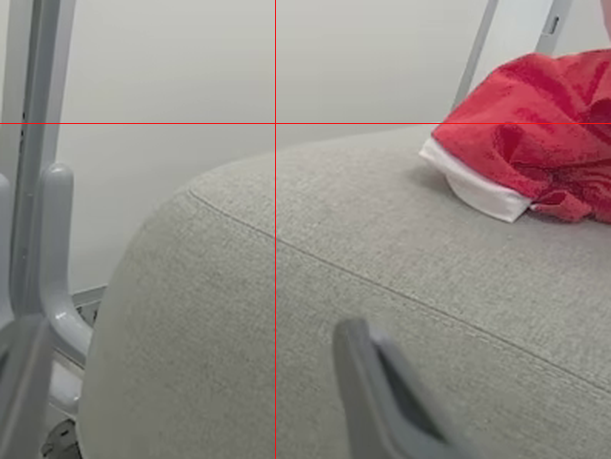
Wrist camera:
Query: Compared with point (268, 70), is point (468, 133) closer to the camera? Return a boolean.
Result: true
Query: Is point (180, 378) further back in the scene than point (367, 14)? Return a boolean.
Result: false
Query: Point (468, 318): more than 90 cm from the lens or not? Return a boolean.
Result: false
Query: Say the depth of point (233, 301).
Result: roughly 42.8 cm
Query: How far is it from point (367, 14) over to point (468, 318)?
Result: roughly 80.9 cm
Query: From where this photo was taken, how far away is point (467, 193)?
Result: roughly 47.0 cm
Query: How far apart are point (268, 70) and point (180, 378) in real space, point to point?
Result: roughly 59.6 cm
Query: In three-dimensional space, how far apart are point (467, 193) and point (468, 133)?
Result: roughly 3.6 cm
